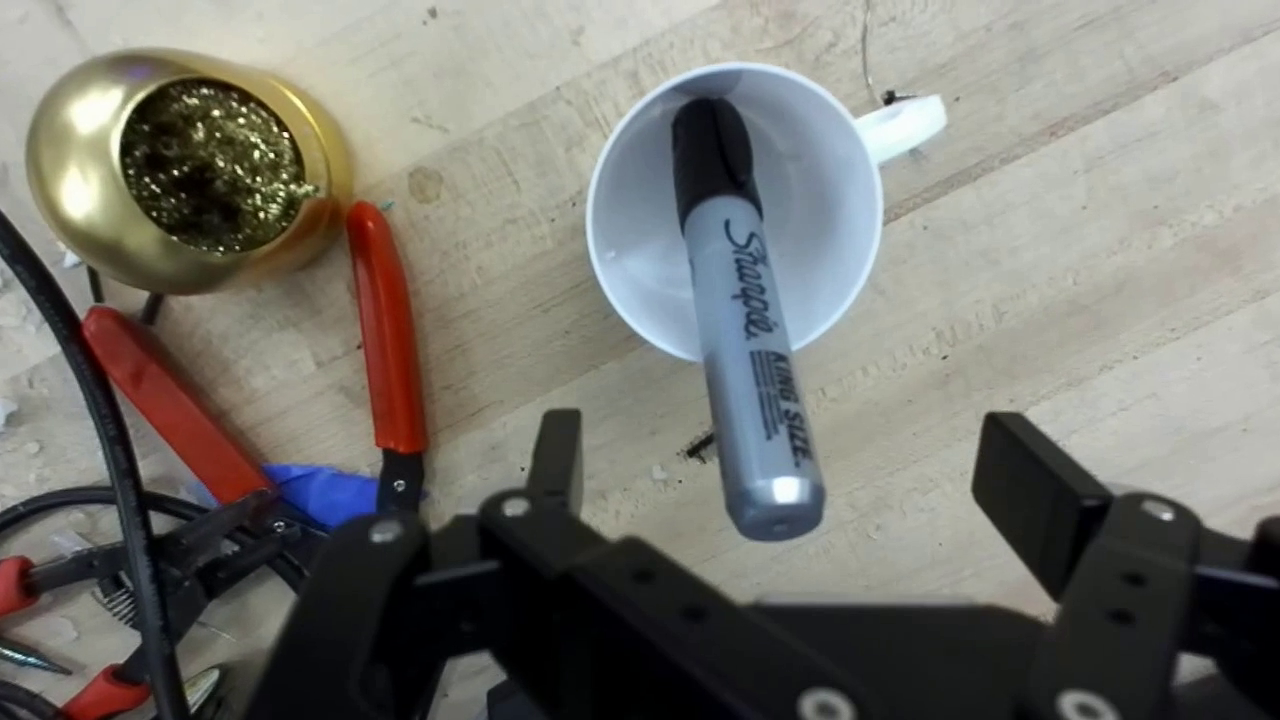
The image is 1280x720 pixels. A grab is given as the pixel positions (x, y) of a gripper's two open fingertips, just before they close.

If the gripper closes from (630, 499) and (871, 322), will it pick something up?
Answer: Yes

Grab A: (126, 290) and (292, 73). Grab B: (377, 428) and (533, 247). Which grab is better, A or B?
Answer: A

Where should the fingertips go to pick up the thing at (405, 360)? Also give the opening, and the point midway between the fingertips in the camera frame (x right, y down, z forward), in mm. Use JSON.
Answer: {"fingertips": [[134, 313], [352, 158]], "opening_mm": 81, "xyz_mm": [-117, -36, 214]}

